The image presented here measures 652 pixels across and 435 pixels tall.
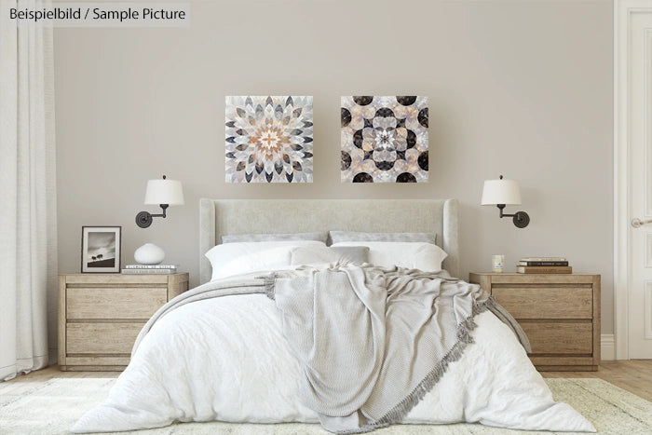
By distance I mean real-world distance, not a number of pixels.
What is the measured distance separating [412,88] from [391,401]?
2.85 metres

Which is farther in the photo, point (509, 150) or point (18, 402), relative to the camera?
point (509, 150)

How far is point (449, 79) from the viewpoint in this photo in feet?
16.5

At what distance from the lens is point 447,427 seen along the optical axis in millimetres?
2834

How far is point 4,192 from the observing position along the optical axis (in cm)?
420

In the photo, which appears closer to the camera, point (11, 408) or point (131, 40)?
point (11, 408)

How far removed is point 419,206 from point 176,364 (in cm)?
254

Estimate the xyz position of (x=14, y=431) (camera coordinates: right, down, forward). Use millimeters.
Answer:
(-1341, 922, 2838)

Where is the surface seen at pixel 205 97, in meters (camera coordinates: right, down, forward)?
(-0.92, -0.91, 5.01)

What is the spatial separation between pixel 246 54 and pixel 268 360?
2.86m

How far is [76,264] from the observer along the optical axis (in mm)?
4934

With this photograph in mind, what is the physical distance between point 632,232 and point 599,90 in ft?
3.61

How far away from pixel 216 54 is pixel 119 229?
4.93 feet

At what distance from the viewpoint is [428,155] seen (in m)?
5.00

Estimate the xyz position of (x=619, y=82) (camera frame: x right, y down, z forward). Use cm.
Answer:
(222, -102, 498)

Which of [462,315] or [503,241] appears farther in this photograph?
[503,241]

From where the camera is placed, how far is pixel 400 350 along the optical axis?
288cm

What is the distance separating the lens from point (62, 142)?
4.97m

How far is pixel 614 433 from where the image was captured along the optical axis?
109 inches

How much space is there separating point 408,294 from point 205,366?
1024mm

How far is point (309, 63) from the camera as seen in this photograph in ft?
16.4
